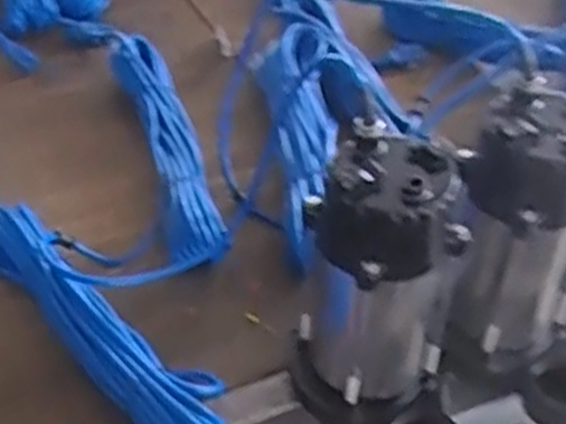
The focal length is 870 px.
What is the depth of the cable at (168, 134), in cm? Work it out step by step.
Endpoints: (137, 34), (207, 259)
Physical span ≈ 25.0 cm
Span in the image = sqrt((207 - 137)^2 + (259 - 34)^2) = 236 px
Depth = focal length * physical span / span in the image = 870 * 25.0 / 236 = 92.2 cm
